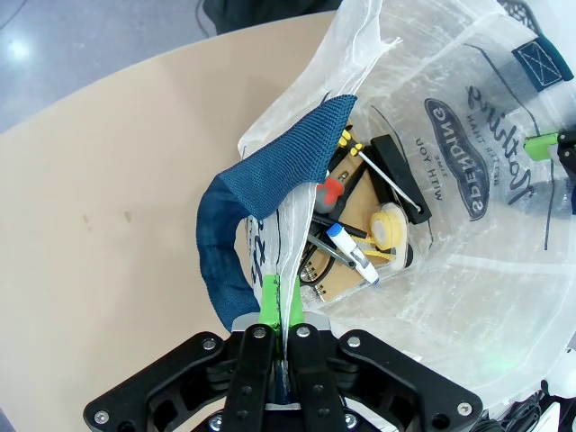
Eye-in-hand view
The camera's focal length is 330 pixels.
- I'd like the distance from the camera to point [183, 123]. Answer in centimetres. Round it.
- 38 cm.
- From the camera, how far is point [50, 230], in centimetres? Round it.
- 34 cm.
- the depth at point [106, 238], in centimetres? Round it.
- 36 cm.
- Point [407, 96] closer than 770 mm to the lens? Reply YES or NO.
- YES.
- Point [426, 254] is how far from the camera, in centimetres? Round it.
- 37 cm.
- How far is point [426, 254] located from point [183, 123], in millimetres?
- 341 mm.
